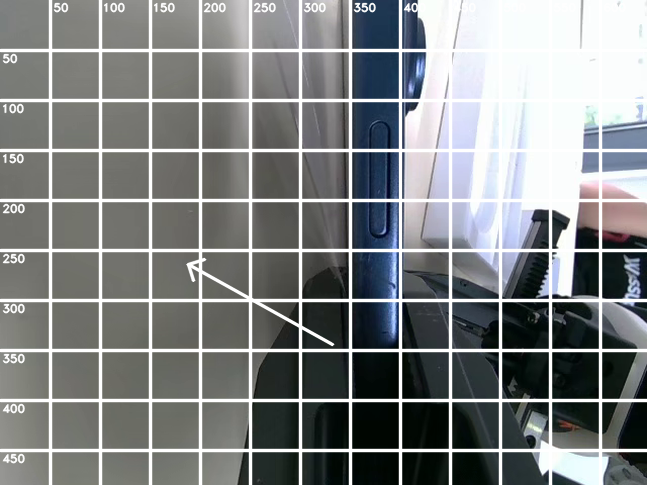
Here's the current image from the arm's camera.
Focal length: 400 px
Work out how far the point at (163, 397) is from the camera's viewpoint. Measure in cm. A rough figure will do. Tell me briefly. About 9 cm.
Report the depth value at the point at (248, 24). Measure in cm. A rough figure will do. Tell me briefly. Roughly 10 cm.
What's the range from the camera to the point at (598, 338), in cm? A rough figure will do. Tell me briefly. 14 cm from the camera.
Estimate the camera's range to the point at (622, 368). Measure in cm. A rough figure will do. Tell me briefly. About 13 cm.
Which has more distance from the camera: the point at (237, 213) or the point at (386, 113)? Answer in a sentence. My answer is the point at (237, 213).
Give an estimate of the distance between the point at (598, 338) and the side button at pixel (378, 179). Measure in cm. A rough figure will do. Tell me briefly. Estimated: 12 cm.
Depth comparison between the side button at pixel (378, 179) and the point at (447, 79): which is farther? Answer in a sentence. The point at (447, 79) sits farther back.
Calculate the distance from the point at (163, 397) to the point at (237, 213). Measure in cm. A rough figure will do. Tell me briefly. 5 cm or so.
